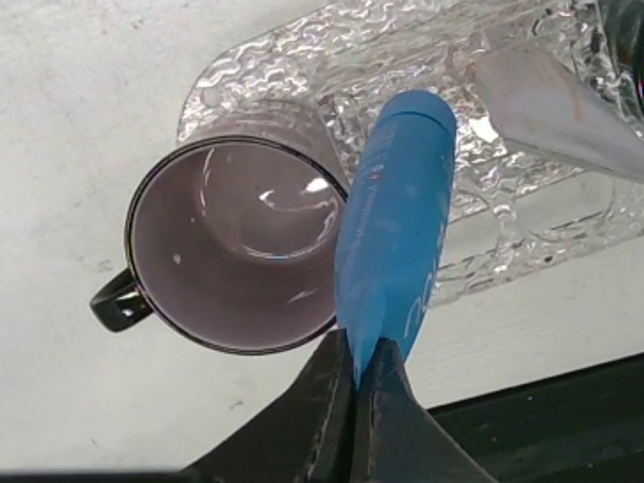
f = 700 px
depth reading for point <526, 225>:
260 mm
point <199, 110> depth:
333 mm
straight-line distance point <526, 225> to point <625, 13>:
82 mm
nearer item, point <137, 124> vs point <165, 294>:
point <165, 294>
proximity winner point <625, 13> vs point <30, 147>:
point <625, 13>
